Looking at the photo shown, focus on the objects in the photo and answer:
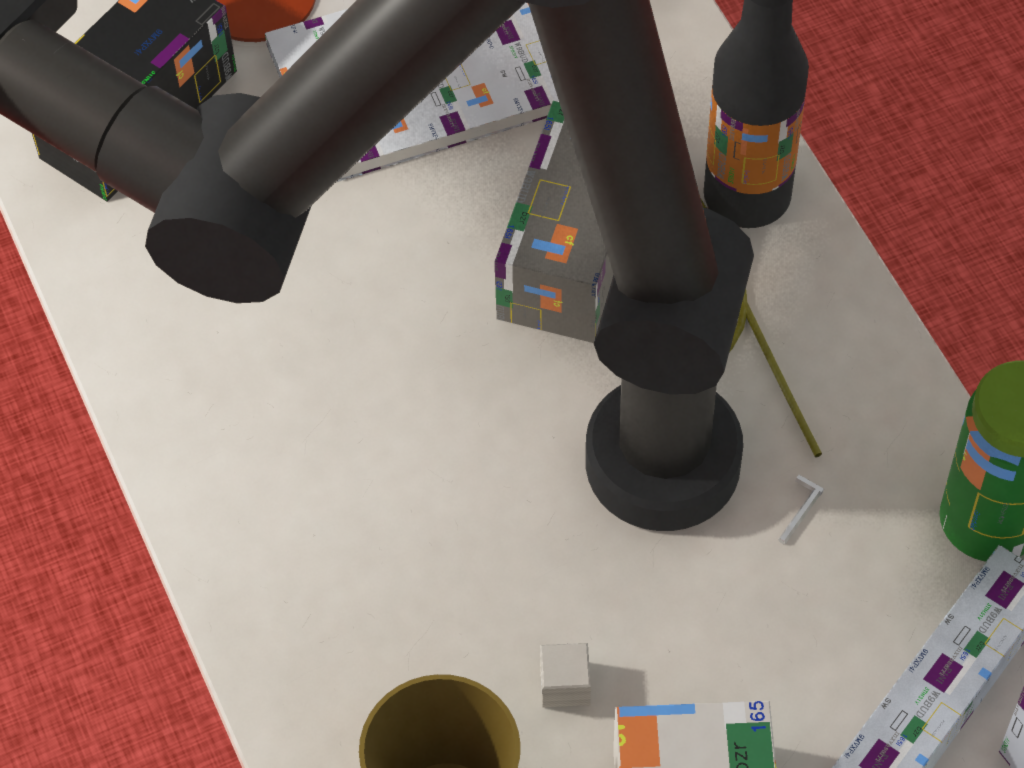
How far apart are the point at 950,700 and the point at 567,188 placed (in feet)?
1.355

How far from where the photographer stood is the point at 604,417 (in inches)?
63.14

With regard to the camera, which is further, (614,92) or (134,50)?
(134,50)

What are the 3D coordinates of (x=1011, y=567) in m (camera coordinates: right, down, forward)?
(0.302, 0.111, 1.542)

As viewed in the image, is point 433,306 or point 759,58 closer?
point 759,58

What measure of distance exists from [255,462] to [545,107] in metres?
0.331

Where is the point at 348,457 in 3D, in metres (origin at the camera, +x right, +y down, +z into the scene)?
(-0.105, 0.047, 1.632)

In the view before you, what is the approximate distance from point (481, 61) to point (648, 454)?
0.360 m

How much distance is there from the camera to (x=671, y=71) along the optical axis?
178.7 centimetres

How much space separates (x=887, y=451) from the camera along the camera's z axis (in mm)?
1628

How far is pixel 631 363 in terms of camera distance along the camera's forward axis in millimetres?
1450

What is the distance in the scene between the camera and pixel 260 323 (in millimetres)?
1685

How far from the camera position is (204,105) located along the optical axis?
134.0cm

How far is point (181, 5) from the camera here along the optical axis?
1731 mm

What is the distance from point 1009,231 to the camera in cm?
247.7

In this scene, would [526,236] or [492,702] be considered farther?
[526,236]

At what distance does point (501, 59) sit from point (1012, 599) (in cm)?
53.0
